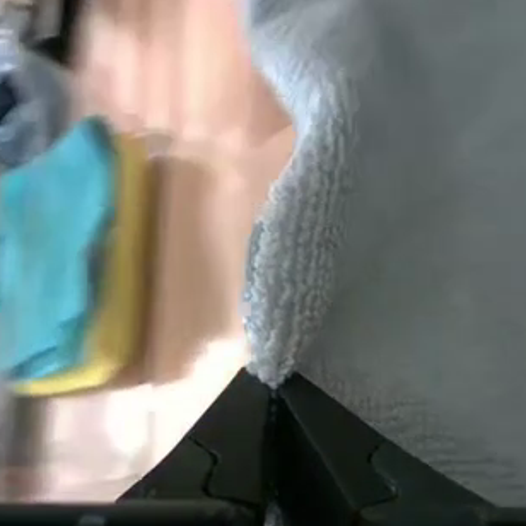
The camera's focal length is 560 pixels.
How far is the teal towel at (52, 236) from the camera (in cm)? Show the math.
Actual size ≈ 14.5 cm
Opposite edges: (48, 374), (56, 142)
Size in pixels = sqrt((56 - 48)^2 + (374 - 142)^2) = 232 px
Depth = focal length * actual size / size in pixels = 560 * 14.5 / 232 = 35.0 cm
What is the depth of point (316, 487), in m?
0.07
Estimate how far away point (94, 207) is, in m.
0.32
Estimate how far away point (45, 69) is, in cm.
32.2
